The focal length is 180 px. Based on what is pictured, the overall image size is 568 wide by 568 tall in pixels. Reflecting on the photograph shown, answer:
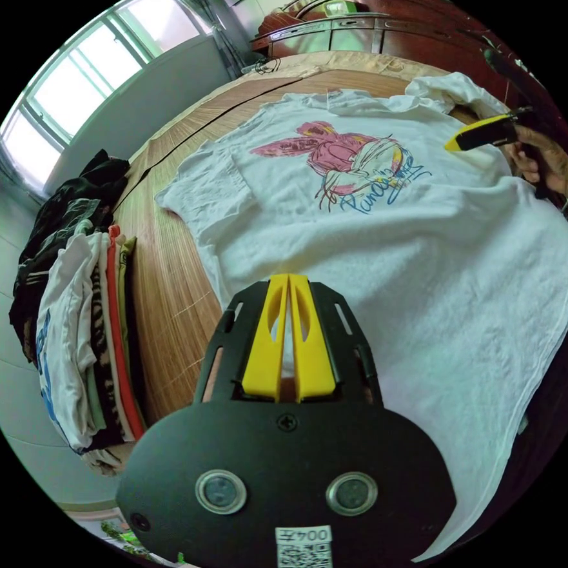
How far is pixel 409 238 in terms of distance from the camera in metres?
0.168

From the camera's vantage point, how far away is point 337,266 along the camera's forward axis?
0.189m

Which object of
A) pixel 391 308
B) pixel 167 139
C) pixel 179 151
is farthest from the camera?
pixel 167 139

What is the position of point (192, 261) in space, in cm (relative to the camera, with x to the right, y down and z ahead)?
(-14.9, -3.6, 27.3)

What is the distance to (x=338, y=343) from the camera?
0.076m

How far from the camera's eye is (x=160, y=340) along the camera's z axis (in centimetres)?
24.3

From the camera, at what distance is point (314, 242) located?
0.676 ft

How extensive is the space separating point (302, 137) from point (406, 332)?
1.281ft

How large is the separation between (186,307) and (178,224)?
0.192 meters

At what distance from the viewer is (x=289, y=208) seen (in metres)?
0.244

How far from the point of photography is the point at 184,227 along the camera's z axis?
1.028 feet

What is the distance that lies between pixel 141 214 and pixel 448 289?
699mm

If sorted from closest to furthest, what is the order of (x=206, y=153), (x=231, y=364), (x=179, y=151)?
(x=231, y=364) → (x=206, y=153) → (x=179, y=151)

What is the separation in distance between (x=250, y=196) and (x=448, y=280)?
11.33 inches

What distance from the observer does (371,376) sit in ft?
0.209

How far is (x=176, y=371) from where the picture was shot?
21.6cm

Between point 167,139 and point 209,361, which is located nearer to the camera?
point 209,361

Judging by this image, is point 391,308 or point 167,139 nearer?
point 391,308

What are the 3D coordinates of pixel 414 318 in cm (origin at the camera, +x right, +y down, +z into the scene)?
(13.2, 3.5, 15.4)

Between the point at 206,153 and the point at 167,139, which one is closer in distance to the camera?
the point at 206,153

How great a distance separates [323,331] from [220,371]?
48mm

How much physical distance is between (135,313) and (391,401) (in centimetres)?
43.4

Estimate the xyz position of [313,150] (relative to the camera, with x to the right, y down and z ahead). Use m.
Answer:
(0.053, -0.244, 0.277)
